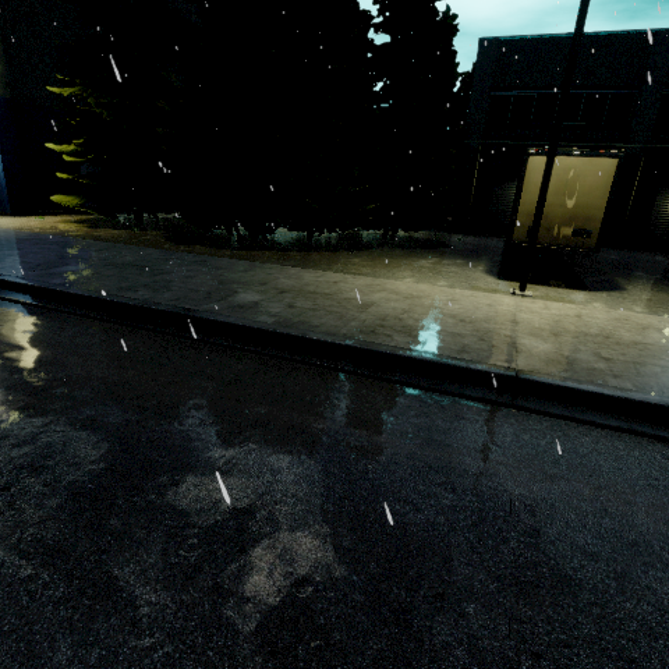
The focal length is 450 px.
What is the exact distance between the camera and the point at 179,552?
10.1ft

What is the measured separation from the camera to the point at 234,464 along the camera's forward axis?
409 centimetres

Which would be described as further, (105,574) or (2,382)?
(2,382)

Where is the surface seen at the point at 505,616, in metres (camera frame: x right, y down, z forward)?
(1.08, 1.79, 2.80)

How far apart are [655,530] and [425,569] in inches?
81.4

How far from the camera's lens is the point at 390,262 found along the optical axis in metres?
15.4

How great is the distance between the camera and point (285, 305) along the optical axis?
27.9 feet

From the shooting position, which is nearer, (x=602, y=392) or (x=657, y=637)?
(x=657, y=637)

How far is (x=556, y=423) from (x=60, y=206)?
1057 inches

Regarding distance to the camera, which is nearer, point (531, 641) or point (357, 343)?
point (531, 641)

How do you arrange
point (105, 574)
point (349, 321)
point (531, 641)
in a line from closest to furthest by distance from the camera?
1. point (531, 641)
2. point (105, 574)
3. point (349, 321)

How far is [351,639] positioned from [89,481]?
2526mm

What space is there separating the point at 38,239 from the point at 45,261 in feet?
14.0

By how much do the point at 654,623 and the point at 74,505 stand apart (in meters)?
4.16

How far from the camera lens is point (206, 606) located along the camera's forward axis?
2.69m

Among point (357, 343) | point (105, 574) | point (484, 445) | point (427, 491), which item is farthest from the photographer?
point (357, 343)

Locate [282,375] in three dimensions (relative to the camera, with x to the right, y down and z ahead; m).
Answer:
(-0.73, 0.57, 6.08)

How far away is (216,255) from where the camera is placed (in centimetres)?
1440

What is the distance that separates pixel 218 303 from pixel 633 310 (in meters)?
9.66

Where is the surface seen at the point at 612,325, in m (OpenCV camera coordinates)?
(5.33, -0.16, 8.77)

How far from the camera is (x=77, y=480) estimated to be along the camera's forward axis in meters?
3.71

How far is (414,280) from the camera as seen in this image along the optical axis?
12.6m

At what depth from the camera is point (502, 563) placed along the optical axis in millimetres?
3214
